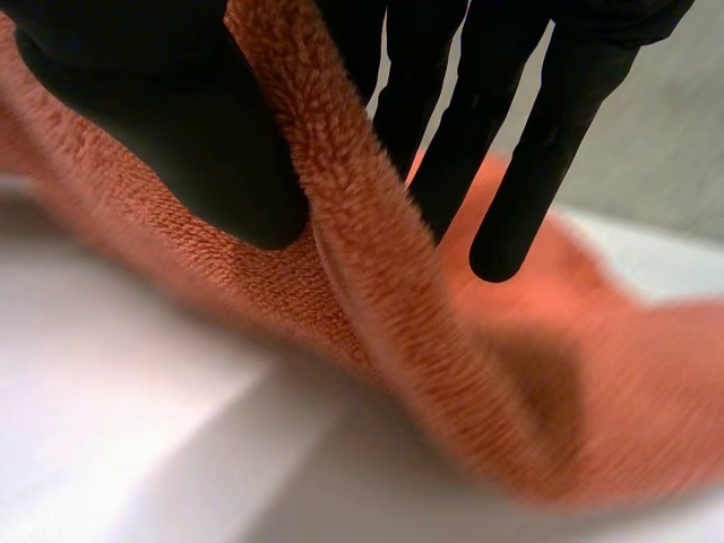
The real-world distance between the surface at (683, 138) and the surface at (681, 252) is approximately 6.1 inches.
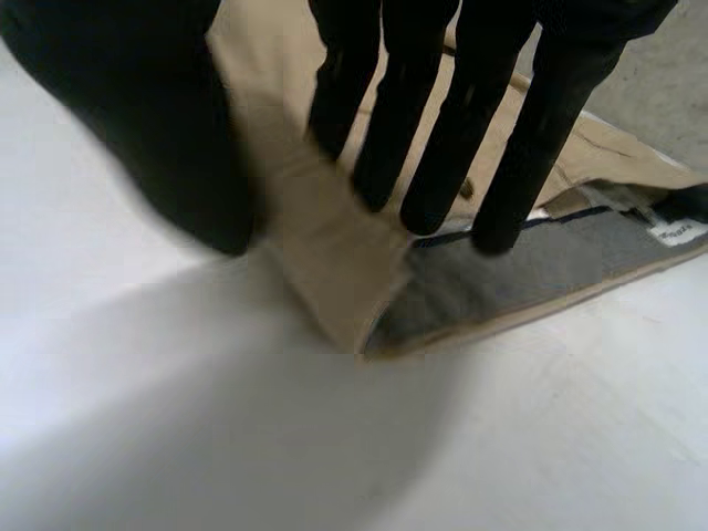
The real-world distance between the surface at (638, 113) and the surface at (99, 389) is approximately 26.7 inches.
